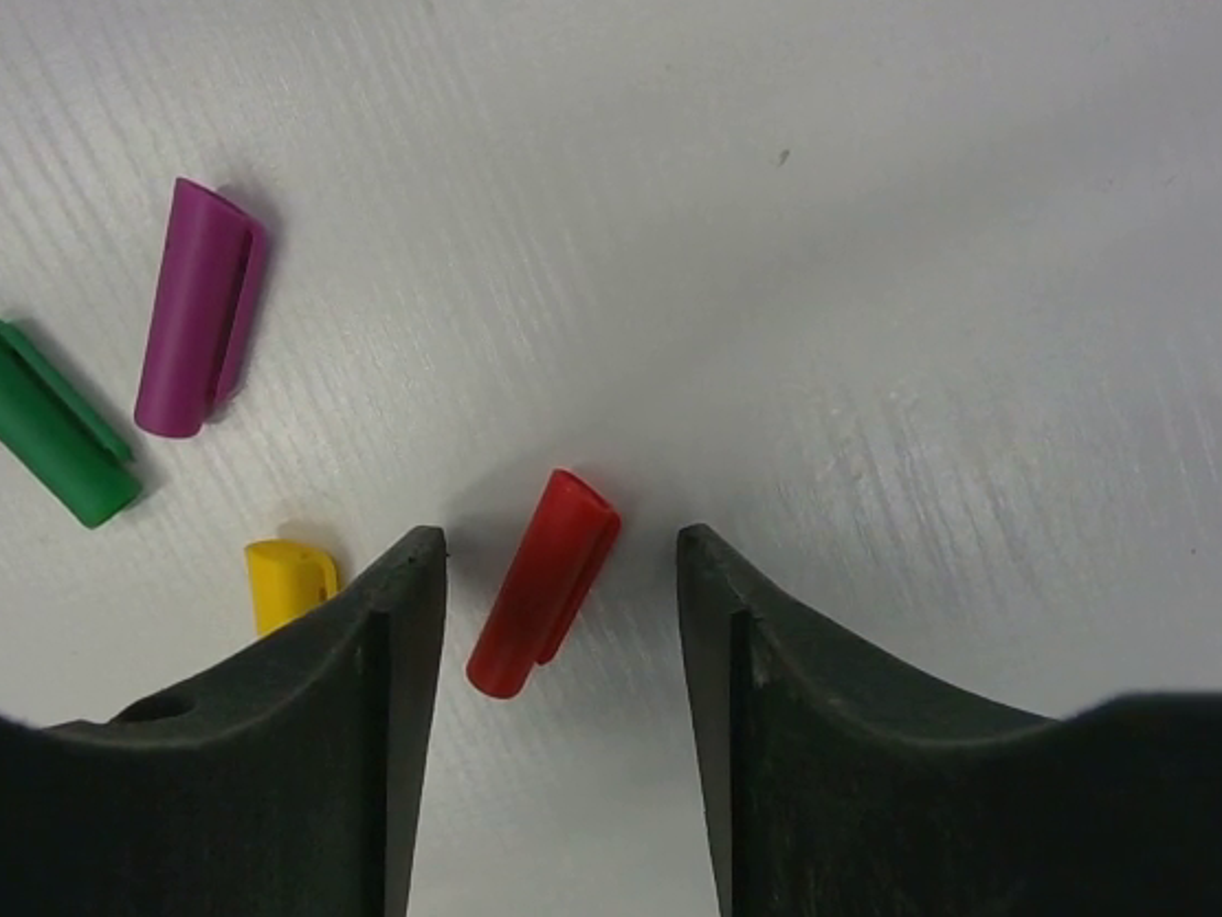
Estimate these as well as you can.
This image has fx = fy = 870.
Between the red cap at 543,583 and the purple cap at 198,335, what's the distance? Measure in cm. ~7.0 centimetres
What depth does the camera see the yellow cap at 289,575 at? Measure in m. ~0.148 metres
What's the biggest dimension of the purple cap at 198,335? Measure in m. ~0.040 metres
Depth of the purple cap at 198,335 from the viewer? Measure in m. ~0.140 metres
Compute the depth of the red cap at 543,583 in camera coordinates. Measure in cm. ~14.5 centimetres
